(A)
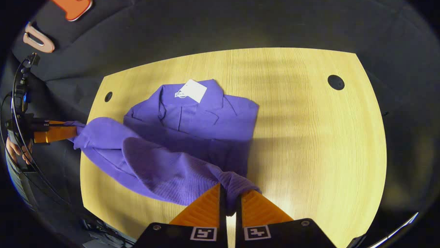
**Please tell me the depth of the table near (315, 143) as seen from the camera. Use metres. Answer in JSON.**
{"answer_m": 0.318}

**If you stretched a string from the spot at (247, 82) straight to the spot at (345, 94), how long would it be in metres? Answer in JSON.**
{"answer_m": 0.297}

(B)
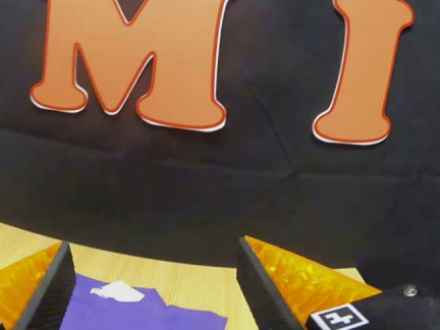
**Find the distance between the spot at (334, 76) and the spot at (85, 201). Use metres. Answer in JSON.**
{"answer_m": 0.557}

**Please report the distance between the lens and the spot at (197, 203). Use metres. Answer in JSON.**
{"answer_m": 0.641}

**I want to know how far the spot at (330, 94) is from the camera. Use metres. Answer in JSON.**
{"answer_m": 0.525}

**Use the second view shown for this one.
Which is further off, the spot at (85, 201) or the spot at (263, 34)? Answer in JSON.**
{"answer": "spot at (85, 201)"}

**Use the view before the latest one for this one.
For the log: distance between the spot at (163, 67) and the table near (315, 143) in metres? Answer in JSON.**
{"answer_m": 0.563}

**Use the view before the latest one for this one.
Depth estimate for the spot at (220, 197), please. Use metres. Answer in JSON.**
{"answer_m": 0.110}

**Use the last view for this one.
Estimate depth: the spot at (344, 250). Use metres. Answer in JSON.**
{"answer_m": 0.718}

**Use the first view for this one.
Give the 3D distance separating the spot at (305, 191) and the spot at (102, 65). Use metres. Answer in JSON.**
{"answer_m": 0.838}

